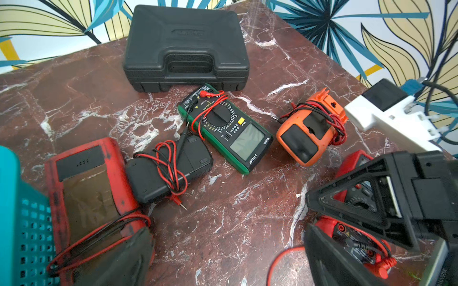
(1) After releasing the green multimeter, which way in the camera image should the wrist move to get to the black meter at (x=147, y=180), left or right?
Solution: left
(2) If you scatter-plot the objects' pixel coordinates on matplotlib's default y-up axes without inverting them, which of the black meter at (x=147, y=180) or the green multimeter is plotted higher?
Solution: the black meter
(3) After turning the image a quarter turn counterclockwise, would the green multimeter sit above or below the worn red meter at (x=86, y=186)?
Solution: above
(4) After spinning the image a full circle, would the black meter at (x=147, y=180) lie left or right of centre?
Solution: left
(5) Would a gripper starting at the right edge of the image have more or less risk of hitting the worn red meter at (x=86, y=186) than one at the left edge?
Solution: less
